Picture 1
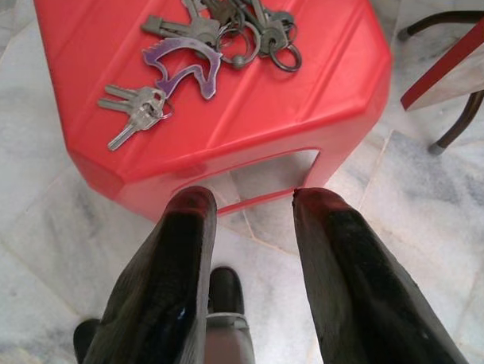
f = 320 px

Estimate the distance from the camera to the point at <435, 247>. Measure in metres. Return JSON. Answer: {"result_m": 0.661}
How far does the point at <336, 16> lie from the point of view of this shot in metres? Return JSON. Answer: {"result_m": 0.249}
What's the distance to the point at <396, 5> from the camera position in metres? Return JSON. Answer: {"result_m": 0.734}
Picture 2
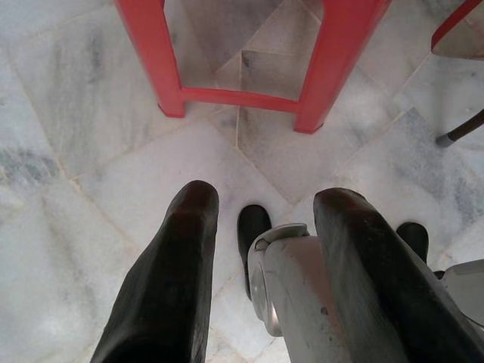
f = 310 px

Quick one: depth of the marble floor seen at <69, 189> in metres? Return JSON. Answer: {"result_m": 0.639}
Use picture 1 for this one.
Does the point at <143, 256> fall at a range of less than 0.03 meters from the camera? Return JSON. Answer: {"result": false}
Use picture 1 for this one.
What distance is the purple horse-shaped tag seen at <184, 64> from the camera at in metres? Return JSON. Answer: {"result_m": 0.240}
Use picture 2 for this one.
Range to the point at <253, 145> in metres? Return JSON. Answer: {"result_m": 0.644}
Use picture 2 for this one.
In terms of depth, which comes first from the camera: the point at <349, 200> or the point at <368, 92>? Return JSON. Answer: {"result": "point at <349, 200>"}
